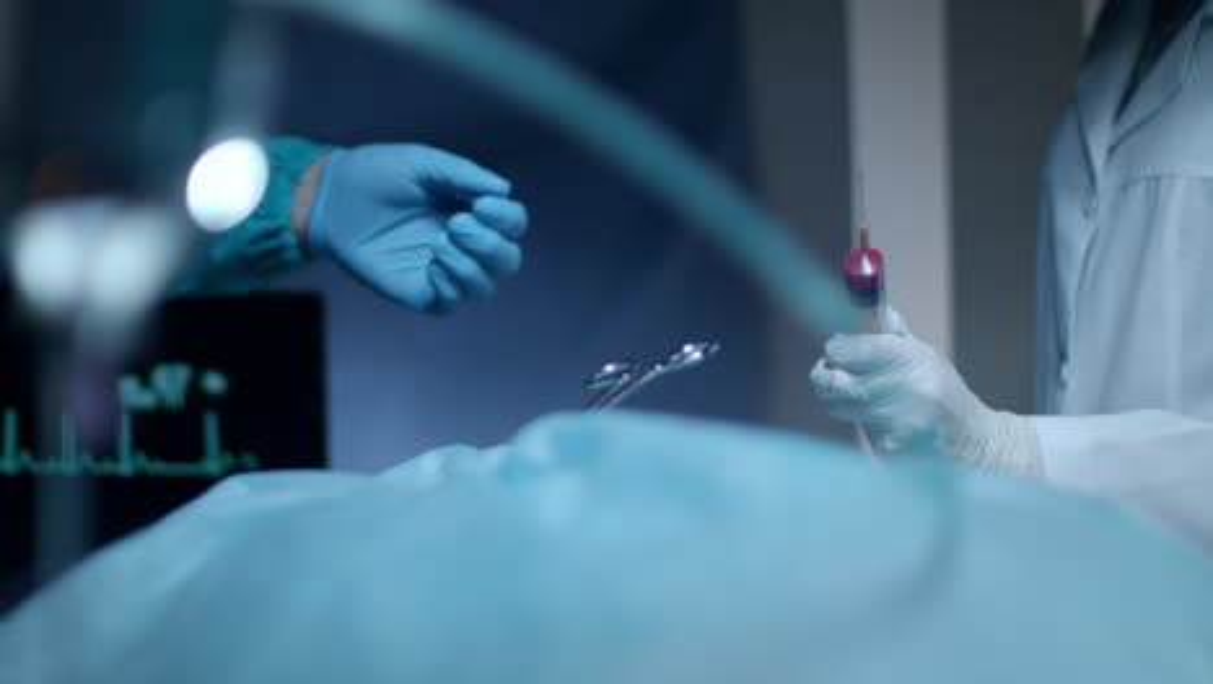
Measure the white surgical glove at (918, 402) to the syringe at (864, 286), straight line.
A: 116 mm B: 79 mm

B: 79 mm

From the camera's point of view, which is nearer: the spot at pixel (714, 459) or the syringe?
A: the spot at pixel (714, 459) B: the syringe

A: the spot at pixel (714, 459)

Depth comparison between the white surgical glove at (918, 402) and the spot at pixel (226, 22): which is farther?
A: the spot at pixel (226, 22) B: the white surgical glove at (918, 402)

B: the white surgical glove at (918, 402)

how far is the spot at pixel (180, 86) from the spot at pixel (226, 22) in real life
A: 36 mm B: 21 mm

A: 36 mm

